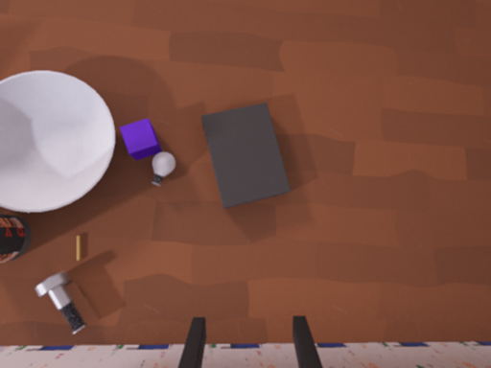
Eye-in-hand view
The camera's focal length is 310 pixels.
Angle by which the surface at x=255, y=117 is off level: 0°
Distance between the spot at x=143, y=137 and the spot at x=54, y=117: 6 inches
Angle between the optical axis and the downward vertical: 11°
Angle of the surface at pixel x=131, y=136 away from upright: 90°
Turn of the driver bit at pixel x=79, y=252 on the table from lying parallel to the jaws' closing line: 87°
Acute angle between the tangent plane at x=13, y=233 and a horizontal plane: 90°
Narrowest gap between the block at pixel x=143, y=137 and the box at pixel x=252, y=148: 3 inches
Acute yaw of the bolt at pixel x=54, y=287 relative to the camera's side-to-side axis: 56°
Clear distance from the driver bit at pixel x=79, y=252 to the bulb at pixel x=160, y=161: 5 inches
